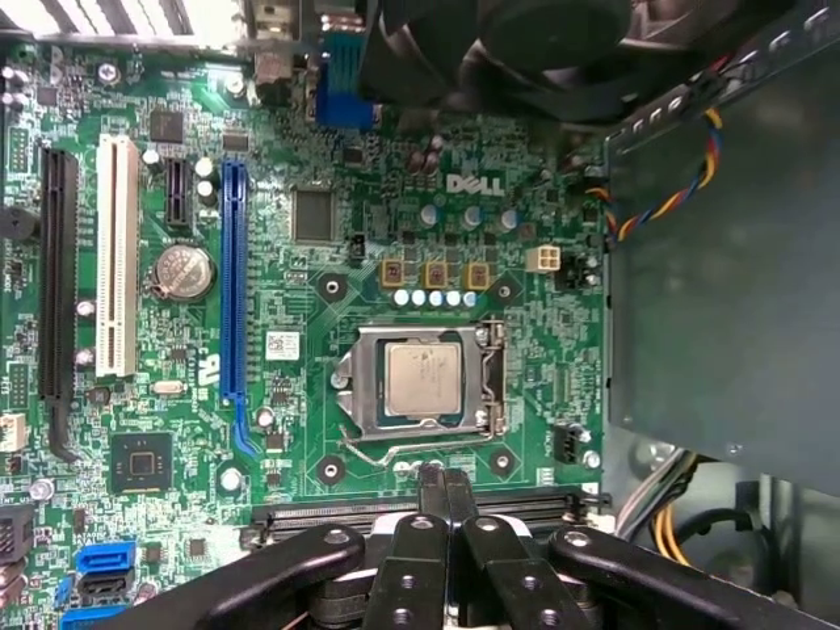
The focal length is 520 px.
Does the cpu come in wider than 1 cm?
A: Yes
B: No

A

As the image shows it, is the green motherboard near (302, 394) left or right of the black fan?
A: left
B: right

A

Along the camera's depth axis, is the green motherboard near (302, 394) closer or farther than the black fan?
A: closer
B: farther

B

Does the green motherboard near (302, 394) need to move down or up in the image so that it reaches the black fan?
A: down
B: up

B

Which horizontal direction in the frame leads the green motherboard near (302, 394) to the metal-framed socket?
A: left
B: right

B

When the black fan is the comparison point, does the cpu sit farther from the camera or closer to it?
A: closer
B: farther

B

If someone dragged the metal-framed socket to the black fan, would that drag bring the object closer to the camera or farther from it?
A: closer
B: farther

A

